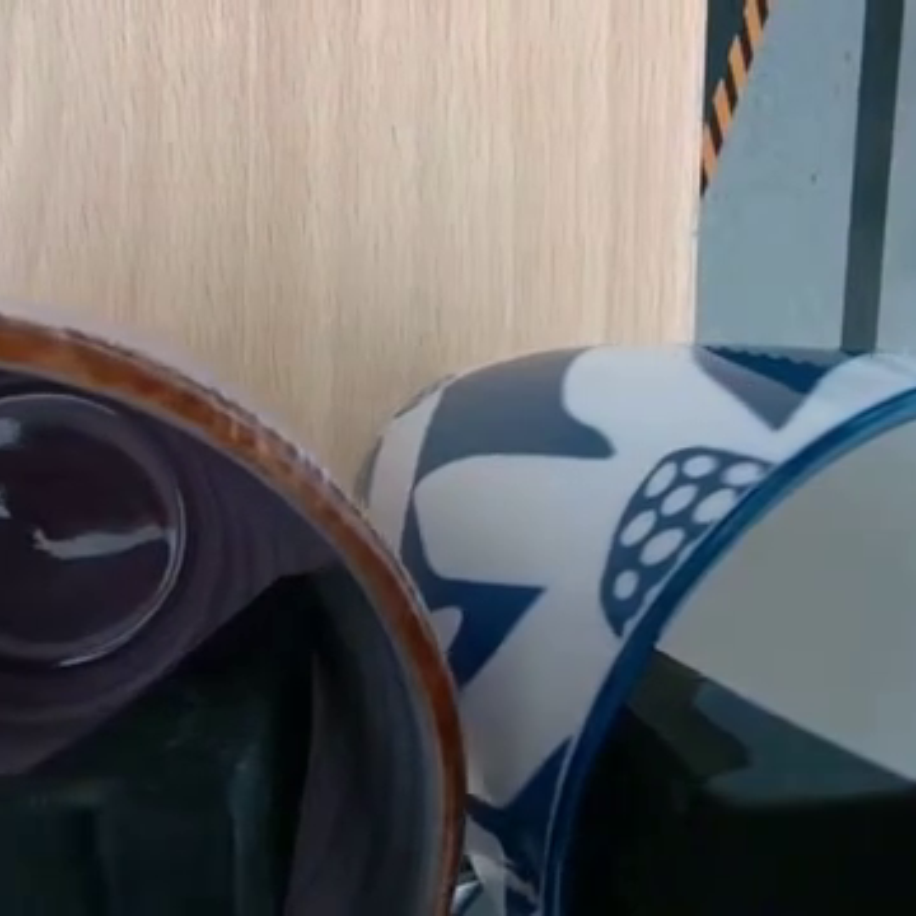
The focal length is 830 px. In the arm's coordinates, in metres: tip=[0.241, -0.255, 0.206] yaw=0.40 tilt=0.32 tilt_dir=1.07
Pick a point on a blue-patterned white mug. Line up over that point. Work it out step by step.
Blue-patterned white mug: at (734, 520)
Going straight down, the gripper lands at: (417, 603)
Gap right in the image ≈ 0.015 m
Gap up in the image ≈ 0.020 m
Image right, in the arm's axes = (cos(yaw), sin(yaw)) = (cos(0.40), sin(0.40)) = (0.921, 0.389)
Image up, in the arm's axes = (-sin(yaw), cos(yaw)) = (-0.389, 0.921)
Move = gap right × image right + gap up × image up = 0.015 × (0.921, 0.389) + 0.020 × (-0.389, 0.921) = (0.006, 0.024) m
Target = tip + move = (0.241, -0.255) + (0.006, 0.024) = (0.247, -0.231) m
Distance to move = √(0.006² + 0.024²) = 0.025 m
Lined up before moving (within 0.02 m)? 0.025 ≥ 0.02, so no
